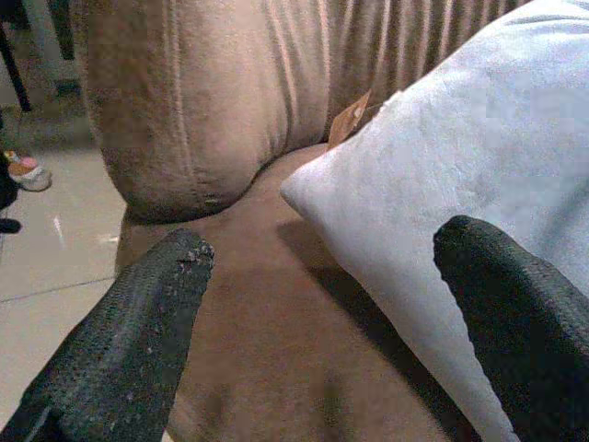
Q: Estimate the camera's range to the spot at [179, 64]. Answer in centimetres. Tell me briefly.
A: The camera sees the spot at [179, 64] at a depth of 32.4 cm.
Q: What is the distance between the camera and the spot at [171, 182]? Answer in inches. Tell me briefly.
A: In camera coordinates, the spot at [171, 182] has a depth of 14.9 in.
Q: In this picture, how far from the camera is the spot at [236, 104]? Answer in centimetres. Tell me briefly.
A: In camera coordinates, the spot at [236, 104] has a depth of 38.7 cm.
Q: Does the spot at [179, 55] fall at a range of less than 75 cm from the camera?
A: Yes.
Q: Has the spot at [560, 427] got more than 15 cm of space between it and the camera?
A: No.
